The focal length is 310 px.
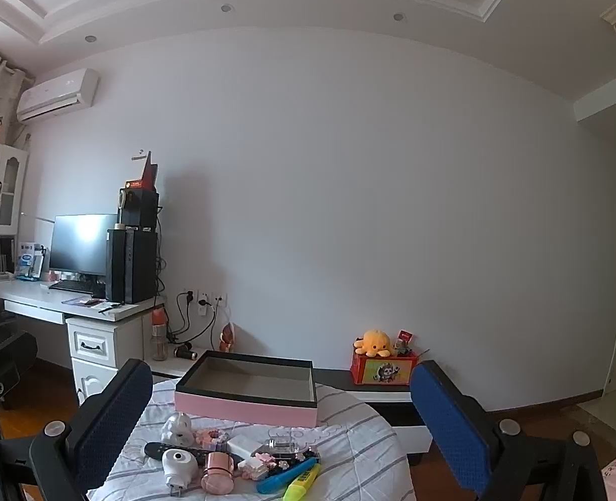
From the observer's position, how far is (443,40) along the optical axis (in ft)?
5.29

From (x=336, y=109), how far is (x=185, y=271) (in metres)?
1.28

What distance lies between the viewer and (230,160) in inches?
65.13

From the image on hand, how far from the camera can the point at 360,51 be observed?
170.3 cm

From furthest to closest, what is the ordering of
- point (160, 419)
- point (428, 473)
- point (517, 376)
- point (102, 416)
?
point (517, 376) → point (428, 473) → point (160, 419) → point (102, 416)

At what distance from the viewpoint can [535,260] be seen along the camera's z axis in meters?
1.69

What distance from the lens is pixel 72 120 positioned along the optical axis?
5.395 ft

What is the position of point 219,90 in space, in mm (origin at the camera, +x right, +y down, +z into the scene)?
(-520, -1003, 1673)

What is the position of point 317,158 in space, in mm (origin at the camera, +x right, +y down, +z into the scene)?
(56, -509, 1669)

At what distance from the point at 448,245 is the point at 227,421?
5.110 ft

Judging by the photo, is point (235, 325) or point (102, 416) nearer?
point (102, 416)

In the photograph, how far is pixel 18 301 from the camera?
3.448ft

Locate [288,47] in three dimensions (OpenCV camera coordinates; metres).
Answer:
(-0.089, -1.319, 1.694)

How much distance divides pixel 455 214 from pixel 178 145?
1.68 metres

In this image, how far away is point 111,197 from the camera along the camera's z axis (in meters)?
1.63

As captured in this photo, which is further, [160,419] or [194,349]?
[194,349]

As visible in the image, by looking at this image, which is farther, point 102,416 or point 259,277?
point 259,277

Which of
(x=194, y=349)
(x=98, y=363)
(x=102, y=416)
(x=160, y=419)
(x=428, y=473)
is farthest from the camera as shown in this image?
(x=194, y=349)

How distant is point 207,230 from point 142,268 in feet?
1.36

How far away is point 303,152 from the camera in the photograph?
1668 mm

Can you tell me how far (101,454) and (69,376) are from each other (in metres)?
2.37

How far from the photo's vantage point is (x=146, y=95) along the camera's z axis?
5.455 ft

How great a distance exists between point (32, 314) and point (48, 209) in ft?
3.16
